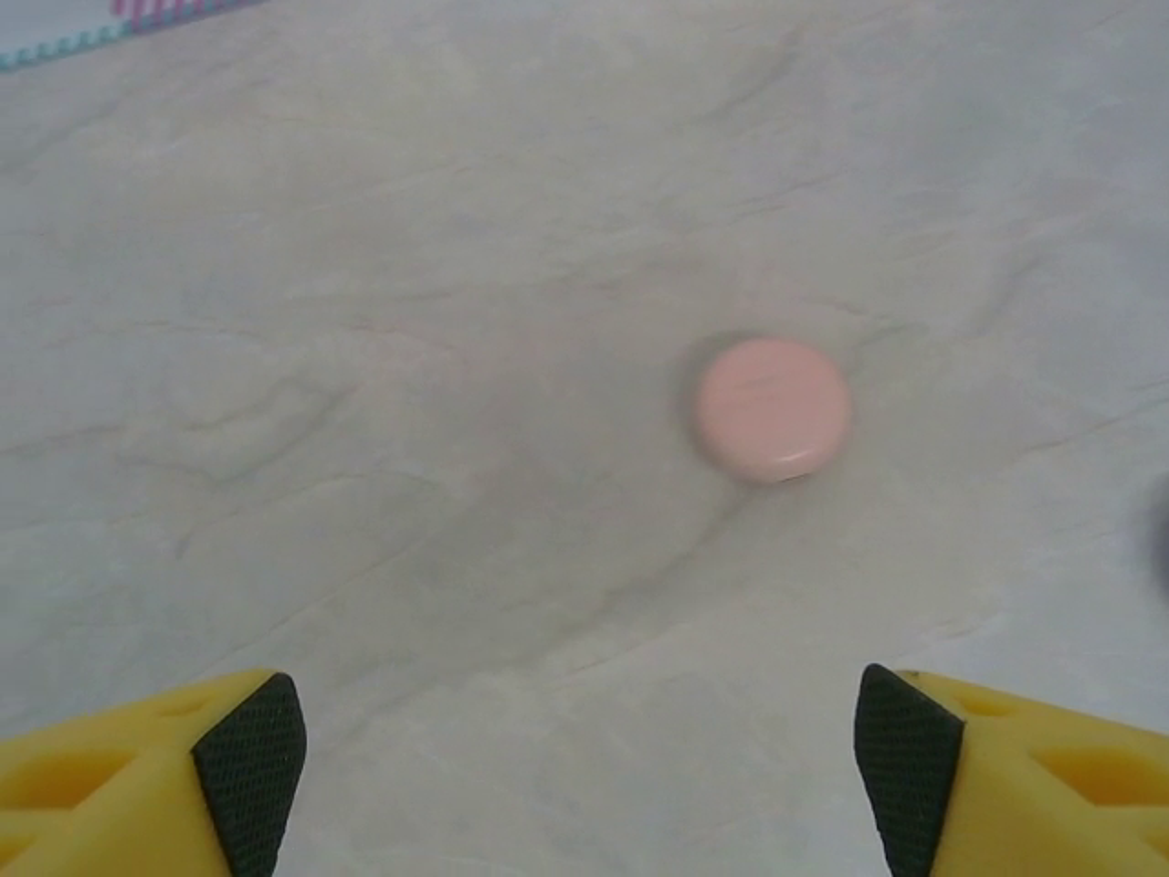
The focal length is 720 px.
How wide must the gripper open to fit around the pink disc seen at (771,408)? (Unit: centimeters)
roughly 5.0 cm
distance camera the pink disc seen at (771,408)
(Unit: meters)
roughly 0.230 m
